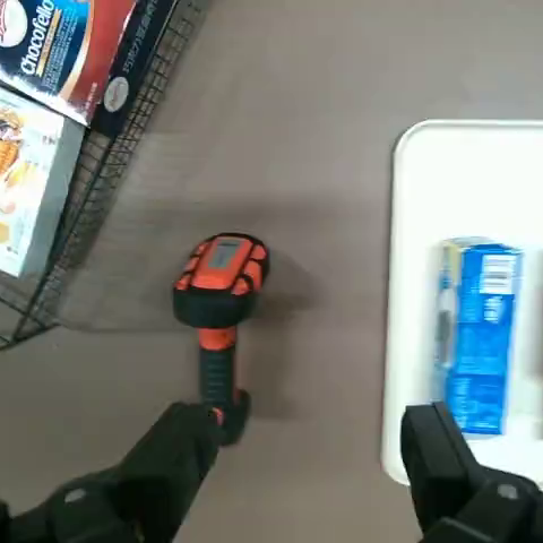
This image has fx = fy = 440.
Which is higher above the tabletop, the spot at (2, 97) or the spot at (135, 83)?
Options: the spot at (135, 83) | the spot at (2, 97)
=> the spot at (2, 97)
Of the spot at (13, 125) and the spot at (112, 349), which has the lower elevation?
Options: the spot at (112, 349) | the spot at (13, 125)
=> the spot at (112, 349)
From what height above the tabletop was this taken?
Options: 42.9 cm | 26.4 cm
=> 42.9 cm
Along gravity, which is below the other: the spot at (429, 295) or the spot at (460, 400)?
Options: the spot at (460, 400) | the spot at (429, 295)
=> the spot at (429, 295)
